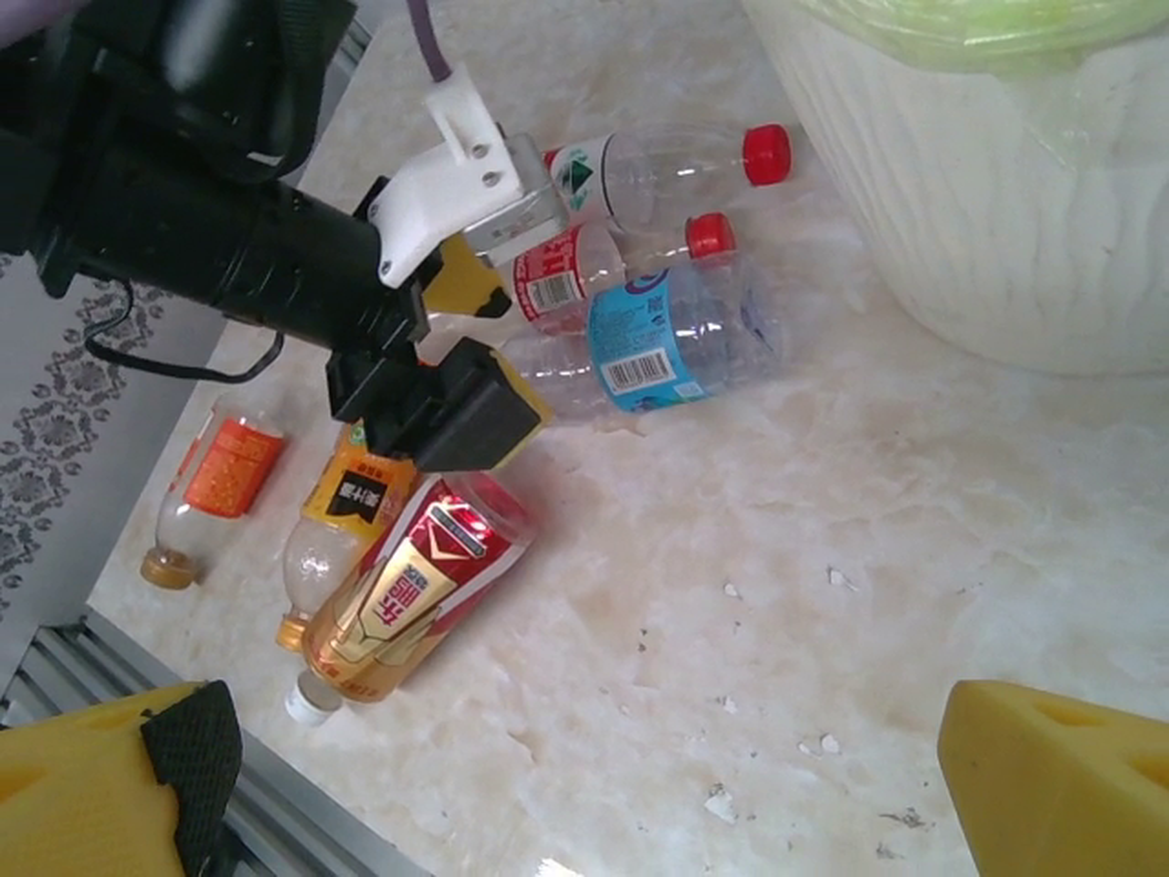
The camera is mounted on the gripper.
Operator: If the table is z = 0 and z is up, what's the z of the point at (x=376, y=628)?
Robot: 59 mm.
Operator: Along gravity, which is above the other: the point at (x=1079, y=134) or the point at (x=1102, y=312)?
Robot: The point at (x=1079, y=134).
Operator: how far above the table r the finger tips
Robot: 254 mm.
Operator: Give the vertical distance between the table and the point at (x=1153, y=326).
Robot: 47 mm.
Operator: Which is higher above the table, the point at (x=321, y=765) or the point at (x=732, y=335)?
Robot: The point at (x=732, y=335).
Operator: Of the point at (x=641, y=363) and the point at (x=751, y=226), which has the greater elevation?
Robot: The point at (x=641, y=363).
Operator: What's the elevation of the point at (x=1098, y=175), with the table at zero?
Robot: 146 mm.
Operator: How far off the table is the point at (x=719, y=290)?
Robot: 59 mm.
